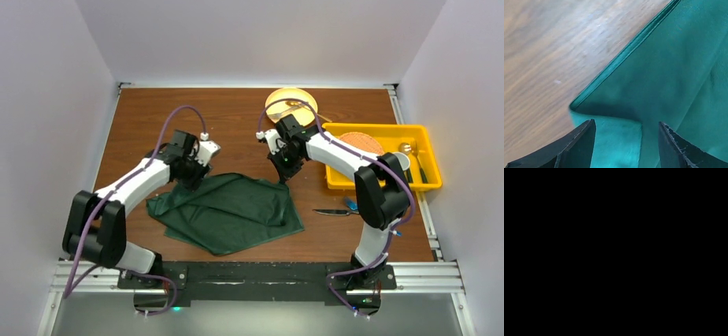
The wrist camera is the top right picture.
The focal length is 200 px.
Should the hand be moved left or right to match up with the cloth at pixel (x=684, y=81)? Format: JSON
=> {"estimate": "right"}
